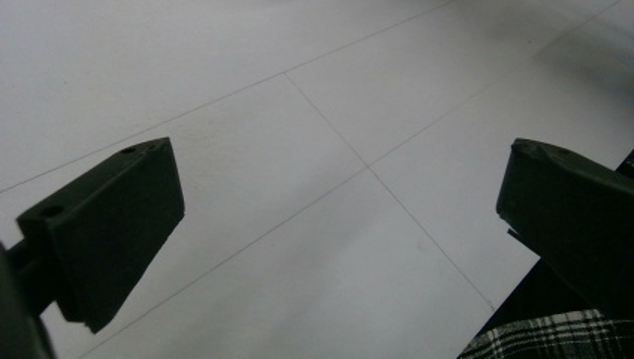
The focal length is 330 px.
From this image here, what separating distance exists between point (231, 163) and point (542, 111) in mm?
249

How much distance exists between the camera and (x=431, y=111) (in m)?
0.241

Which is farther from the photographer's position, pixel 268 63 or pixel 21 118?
pixel 268 63

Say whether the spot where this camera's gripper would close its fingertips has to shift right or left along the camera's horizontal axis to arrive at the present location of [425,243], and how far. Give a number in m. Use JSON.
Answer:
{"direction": "right", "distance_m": 0.059}

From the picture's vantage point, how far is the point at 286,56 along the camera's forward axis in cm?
24.1

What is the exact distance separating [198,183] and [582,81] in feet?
1.108

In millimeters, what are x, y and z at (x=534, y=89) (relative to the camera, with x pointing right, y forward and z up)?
(185, 274, 77)

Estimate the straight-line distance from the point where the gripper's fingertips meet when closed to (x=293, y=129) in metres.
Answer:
0.109

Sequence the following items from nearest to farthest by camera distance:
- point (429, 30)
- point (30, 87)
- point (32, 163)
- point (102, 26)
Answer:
1. point (32, 163)
2. point (30, 87)
3. point (102, 26)
4. point (429, 30)

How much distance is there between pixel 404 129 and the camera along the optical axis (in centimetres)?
22.8

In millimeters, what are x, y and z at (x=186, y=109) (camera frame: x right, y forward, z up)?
(-82, 204, 44)

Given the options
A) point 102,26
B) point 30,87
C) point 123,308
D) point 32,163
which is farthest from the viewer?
point 102,26

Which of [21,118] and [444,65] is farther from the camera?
[444,65]

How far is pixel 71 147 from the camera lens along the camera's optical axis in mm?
179

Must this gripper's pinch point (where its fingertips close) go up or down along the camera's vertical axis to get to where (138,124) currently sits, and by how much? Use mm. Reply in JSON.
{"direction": "up", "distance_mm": 28}

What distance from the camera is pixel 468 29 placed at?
297mm

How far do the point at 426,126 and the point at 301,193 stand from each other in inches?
4.27

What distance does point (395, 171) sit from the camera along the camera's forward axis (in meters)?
0.210

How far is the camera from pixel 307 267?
0.563 feet

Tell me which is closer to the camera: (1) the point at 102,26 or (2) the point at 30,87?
(2) the point at 30,87

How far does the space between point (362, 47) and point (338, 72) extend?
1.49 inches

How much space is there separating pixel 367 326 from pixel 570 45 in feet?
1.106

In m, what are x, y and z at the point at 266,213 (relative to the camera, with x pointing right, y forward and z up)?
(-0.028, 0.181, -0.019)

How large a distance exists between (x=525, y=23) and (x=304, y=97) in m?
0.254

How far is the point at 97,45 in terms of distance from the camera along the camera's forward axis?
0.707 feet

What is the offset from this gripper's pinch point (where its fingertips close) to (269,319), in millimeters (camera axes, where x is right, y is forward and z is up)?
(-28, 49, -72)

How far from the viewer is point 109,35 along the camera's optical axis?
22.1cm
